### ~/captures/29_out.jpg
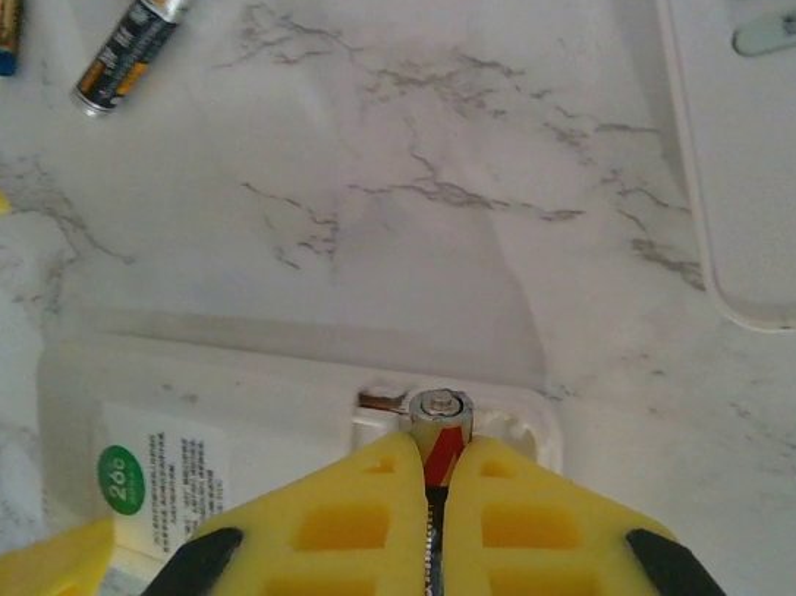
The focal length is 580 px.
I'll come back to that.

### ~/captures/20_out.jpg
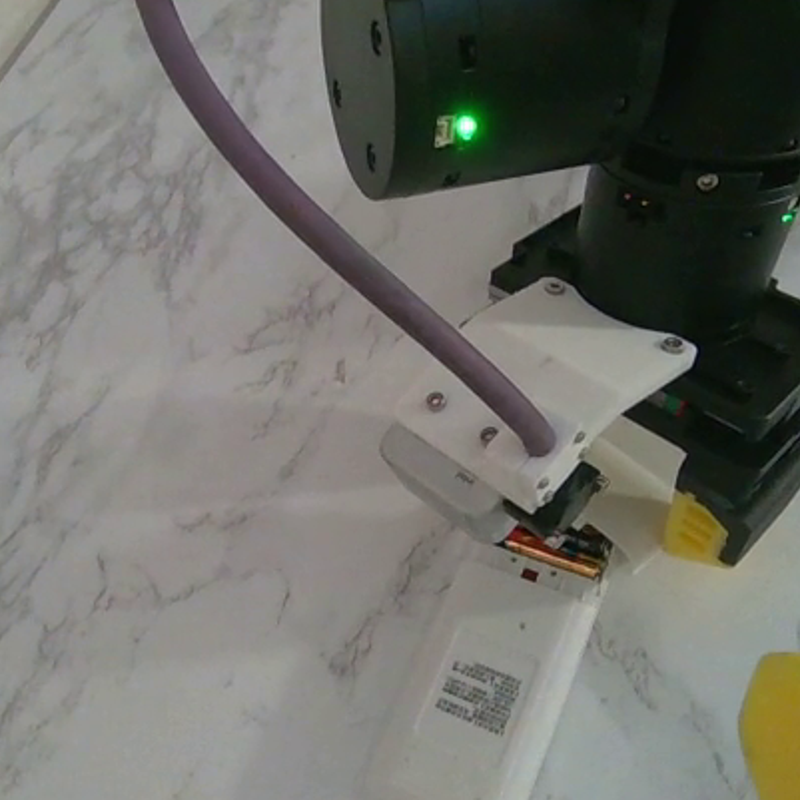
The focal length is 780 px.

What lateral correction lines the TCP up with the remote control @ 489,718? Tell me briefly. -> Roughly 0.05 metres to the right for the remote control @ 489,718.
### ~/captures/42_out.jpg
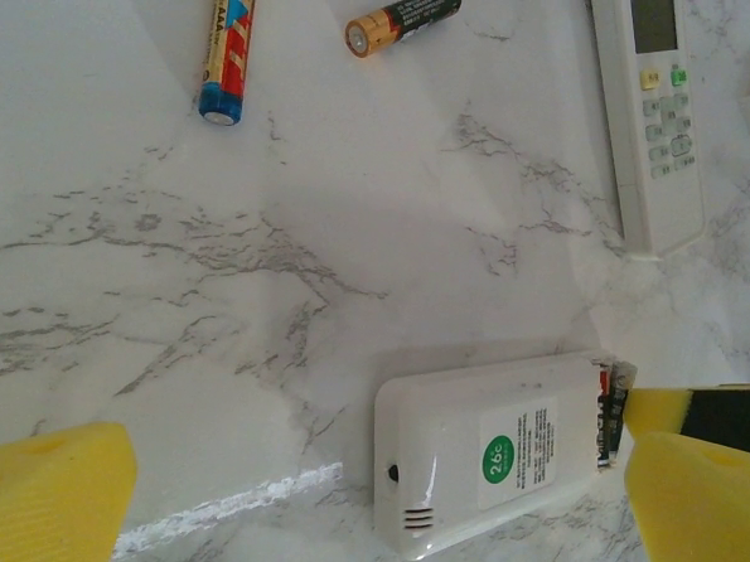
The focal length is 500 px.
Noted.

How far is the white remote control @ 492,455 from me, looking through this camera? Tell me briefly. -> Its depth is about 0.16 metres.
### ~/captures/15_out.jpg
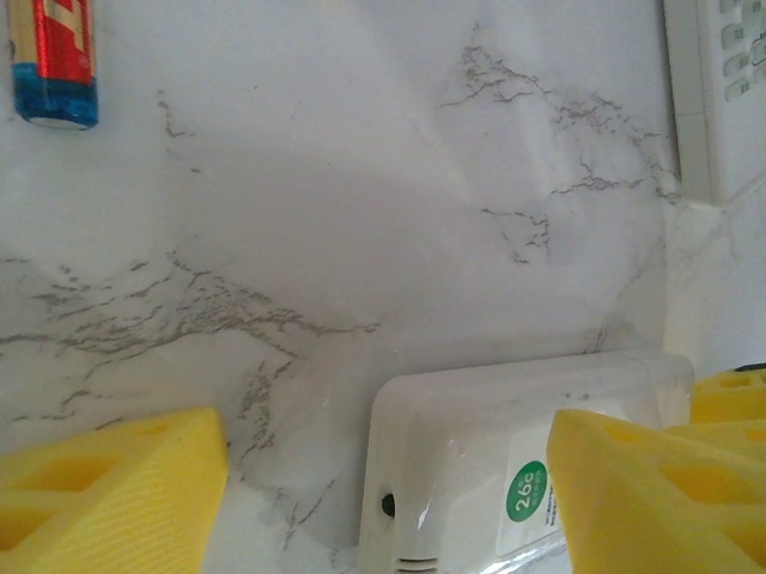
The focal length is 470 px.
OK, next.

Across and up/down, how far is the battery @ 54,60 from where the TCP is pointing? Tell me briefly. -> Shift 0.05 metres to the left and 0.07 metres up.
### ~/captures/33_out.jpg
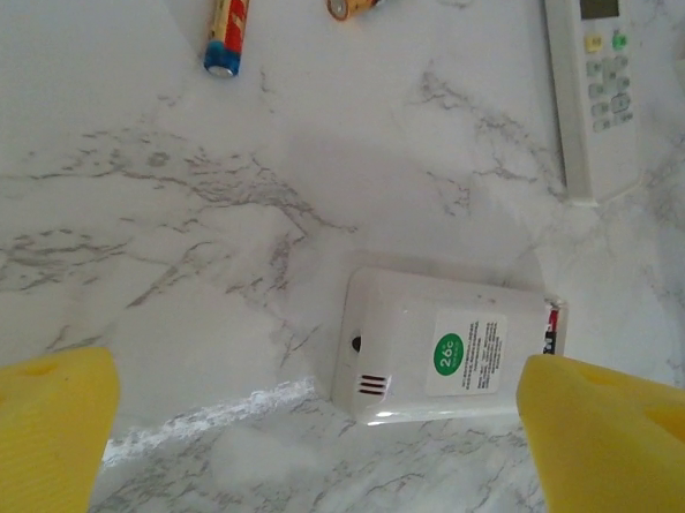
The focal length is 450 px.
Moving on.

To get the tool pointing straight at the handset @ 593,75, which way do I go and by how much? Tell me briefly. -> Correction is 0.13 metres to the right and 0.03 metres up.
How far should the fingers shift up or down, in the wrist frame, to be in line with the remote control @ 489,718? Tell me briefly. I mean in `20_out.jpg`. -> Shift 0.15 metres down to line up.
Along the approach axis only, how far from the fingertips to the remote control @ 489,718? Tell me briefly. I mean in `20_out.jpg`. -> Approx. 0.12 metres.
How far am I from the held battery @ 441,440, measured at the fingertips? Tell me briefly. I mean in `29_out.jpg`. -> That's about 0.01 metres.
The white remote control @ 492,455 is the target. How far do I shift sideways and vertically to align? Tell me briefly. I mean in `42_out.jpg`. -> Translate 0.04 metres to the right and 0.05 metres down.
